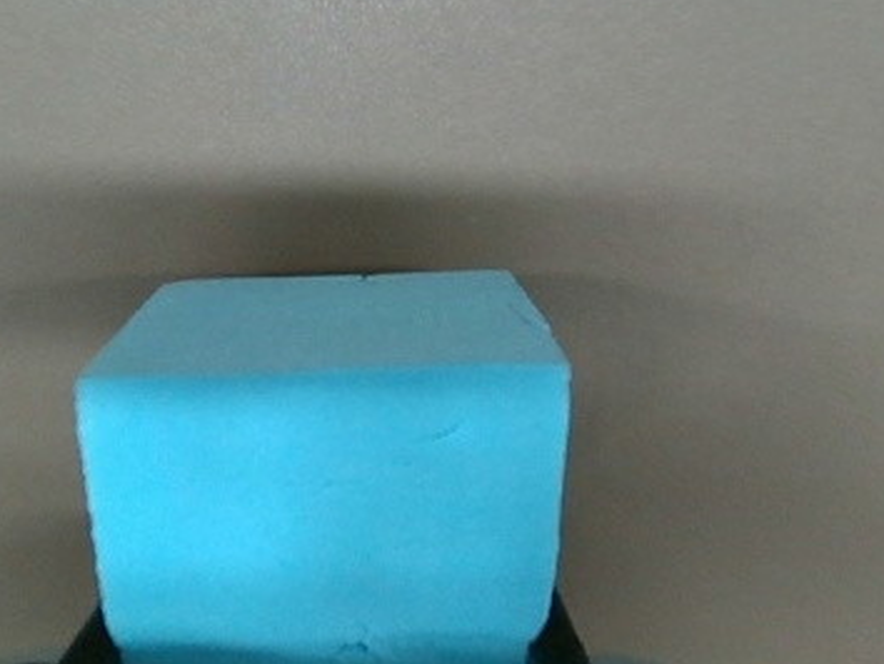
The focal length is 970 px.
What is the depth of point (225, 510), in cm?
12.2
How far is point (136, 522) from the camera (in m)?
0.12
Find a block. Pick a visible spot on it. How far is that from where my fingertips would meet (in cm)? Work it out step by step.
Where the fingertips would meet: at (339, 603), depth ≈ 16.4 cm
Block: at (323, 458), depth ≈ 12.0 cm
Ahead = object depth - fingertip depth = 12.0 - 16.4 = -4.4 cm
Right of the fingertips ≈ 0.1 cm
Down from the fingertips ≈ -3.5 cm
Total distance = √(ahead² + right² + down²) = √((-4.4)² + 0.1² + (-3.5)²) = 5.6 cm
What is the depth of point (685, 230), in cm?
19.4
